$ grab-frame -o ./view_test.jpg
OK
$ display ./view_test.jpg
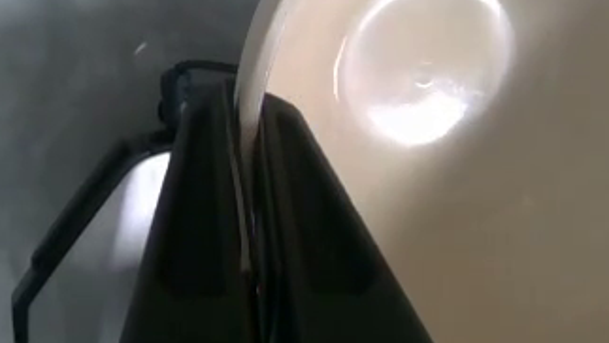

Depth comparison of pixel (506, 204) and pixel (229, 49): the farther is pixel (229, 49).
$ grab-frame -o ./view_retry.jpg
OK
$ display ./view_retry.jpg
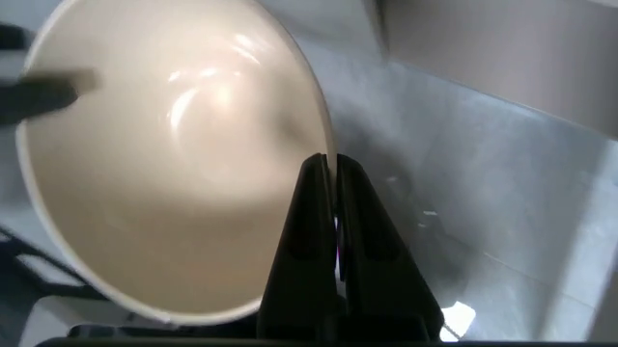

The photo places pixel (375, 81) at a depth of 630 mm.
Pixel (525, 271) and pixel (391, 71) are 448 mm apart.
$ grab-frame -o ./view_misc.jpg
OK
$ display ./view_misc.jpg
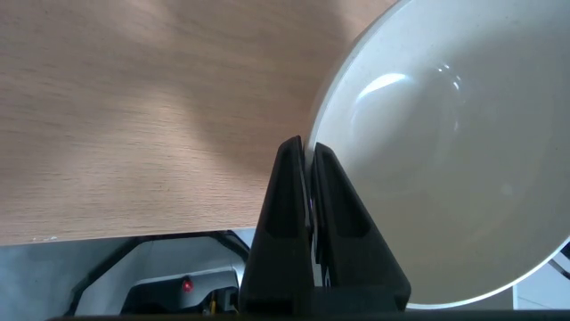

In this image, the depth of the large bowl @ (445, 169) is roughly 196 mm.
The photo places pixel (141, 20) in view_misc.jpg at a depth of 145 mm.
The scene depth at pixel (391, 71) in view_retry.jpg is 626 mm.
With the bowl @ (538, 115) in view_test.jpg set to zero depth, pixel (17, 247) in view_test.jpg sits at 443 mm.
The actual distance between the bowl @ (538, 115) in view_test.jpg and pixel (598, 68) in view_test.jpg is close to 22 mm.
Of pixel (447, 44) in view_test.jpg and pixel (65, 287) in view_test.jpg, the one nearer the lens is pixel (447, 44) in view_test.jpg.
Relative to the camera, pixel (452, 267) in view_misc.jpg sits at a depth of 181 mm.
